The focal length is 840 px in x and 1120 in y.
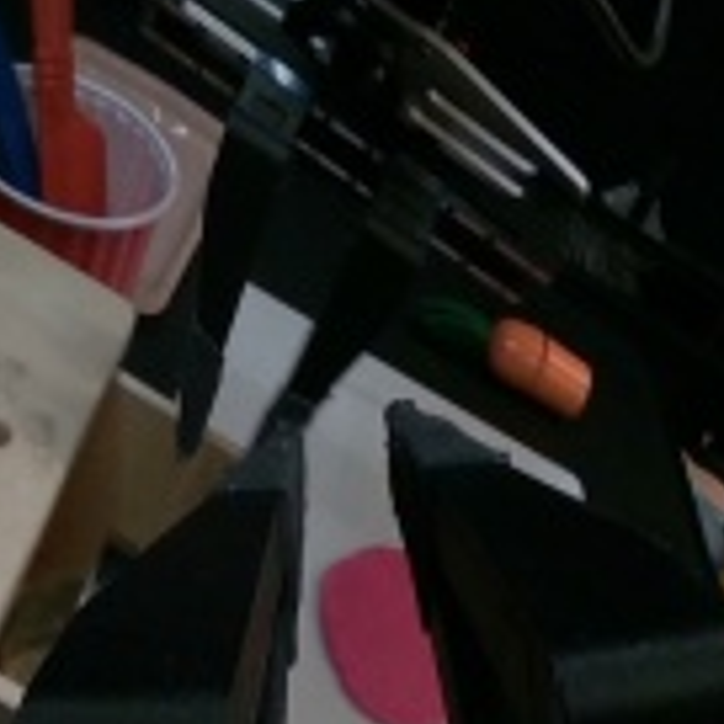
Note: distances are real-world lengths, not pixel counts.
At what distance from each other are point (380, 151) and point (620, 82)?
1.933 ft

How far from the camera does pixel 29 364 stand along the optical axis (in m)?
0.244

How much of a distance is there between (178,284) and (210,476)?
0.603 ft

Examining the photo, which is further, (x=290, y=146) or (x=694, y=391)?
(x=694, y=391)

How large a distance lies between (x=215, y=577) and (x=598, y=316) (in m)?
0.633

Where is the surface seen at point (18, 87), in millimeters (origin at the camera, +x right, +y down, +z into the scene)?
(-136, -82, 321)

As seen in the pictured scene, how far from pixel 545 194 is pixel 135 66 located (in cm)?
39.5

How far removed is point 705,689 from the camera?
2.94 inches

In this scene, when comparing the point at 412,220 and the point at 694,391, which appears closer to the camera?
the point at 412,220

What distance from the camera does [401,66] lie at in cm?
23.3

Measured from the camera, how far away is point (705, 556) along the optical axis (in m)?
0.551

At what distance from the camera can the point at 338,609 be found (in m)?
0.366

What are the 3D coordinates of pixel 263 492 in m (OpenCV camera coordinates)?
(-0.013, 0.013, 0.113)

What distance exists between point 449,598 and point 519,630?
0.033 meters

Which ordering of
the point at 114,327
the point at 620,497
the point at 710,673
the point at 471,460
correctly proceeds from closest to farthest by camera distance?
the point at 710,673, the point at 471,460, the point at 114,327, the point at 620,497

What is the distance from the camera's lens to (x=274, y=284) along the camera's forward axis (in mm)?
491

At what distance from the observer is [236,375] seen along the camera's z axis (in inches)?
16.67

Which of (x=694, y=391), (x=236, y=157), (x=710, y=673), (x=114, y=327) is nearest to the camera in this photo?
(x=710, y=673)

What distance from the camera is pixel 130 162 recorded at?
1.183 feet

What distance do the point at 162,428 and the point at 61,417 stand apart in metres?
0.050

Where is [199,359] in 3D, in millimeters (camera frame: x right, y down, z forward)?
(-50, -1, 255)

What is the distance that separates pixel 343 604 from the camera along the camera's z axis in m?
0.369

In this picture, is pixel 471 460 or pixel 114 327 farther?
pixel 114 327
